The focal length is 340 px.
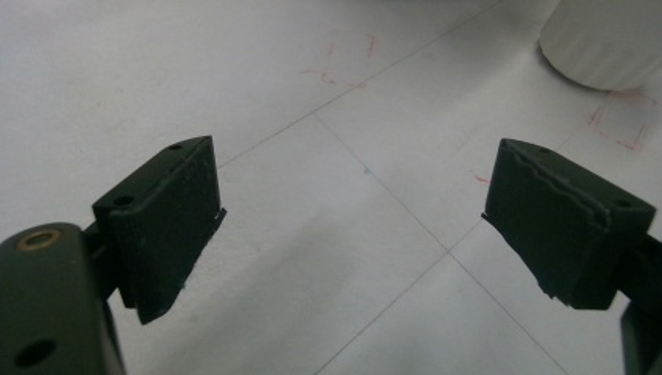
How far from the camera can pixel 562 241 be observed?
0.070 metres

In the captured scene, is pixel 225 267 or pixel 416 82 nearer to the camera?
pixel 225 267

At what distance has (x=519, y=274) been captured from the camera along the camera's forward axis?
13.9 cm

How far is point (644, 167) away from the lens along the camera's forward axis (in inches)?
6.55

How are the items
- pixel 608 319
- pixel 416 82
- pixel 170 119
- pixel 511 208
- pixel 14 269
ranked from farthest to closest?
pixel 416 82, pixel 170 119, pixel 608 319, pixel 511 208, pixel 14 269

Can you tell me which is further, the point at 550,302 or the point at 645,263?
the point at 550,302

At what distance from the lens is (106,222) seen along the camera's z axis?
0.218 feet

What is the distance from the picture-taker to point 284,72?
18.5 cm

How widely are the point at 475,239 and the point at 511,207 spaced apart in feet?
0.211

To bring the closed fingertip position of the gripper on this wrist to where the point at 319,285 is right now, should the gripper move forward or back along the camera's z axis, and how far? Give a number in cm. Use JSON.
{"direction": "forward", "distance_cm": 2.5}

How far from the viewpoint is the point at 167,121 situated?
16.4 cm

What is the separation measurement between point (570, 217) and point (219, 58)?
180 millimetres

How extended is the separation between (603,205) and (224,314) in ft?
0.388

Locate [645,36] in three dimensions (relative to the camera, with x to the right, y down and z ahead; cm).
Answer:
(14.4, -6.9, 15.4)

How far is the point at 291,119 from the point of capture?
170 mm

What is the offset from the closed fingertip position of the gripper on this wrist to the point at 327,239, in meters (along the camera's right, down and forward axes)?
(-0.006, 0.026, 0.034)

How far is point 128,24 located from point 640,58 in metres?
0.271

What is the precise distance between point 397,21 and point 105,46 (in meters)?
0.170

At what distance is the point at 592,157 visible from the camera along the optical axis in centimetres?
16.9

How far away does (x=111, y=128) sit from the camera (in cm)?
16.0

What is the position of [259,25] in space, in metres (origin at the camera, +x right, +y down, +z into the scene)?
(-0.042, -0.097, 0.201)

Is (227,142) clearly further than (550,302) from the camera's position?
Yes

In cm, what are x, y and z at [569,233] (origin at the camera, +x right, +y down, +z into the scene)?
(4.8, 0.9, 6.8)

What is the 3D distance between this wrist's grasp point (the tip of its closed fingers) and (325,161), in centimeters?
5.3

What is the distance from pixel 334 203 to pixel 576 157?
0.125 meters

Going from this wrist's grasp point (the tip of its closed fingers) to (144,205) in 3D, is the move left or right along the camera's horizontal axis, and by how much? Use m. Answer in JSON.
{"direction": "left", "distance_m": 0.042}

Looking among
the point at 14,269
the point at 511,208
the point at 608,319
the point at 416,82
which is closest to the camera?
the point at 14,269
